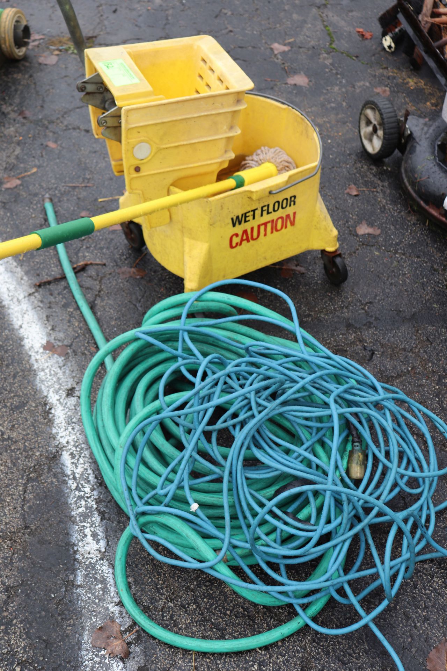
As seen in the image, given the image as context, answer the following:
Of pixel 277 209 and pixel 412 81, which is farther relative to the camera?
pixel 412 81

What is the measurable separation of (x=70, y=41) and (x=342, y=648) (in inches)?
181

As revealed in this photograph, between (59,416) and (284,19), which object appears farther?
(284,19)

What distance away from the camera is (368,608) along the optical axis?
1.96 m

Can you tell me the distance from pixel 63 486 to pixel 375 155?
2738 millimetres

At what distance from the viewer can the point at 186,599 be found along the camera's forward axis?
198cm

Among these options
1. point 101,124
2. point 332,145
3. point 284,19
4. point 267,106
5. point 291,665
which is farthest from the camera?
point 284,19

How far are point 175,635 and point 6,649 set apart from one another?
0.58 meters

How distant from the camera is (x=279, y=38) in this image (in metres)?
4.61

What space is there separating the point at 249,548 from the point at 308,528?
21 cm

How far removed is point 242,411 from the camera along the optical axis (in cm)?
203

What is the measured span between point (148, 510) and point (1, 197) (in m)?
2.32

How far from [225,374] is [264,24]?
12.8ft

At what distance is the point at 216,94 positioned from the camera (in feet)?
6.93

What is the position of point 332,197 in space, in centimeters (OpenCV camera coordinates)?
(68, -85, 344)

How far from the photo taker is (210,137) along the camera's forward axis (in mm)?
2258

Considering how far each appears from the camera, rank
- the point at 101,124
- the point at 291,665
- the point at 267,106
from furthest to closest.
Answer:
the point at 267,106 > the point at 101,124 > the point at 291,665

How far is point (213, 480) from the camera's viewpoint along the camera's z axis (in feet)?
7.41

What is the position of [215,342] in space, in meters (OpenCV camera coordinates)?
(-0.03, 0.03, 2.36)

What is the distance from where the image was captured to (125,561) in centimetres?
203

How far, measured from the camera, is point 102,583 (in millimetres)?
2014

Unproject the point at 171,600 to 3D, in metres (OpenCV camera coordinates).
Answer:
(-0.19, 0.94, 1.97)

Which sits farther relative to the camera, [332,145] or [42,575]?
[332,145]
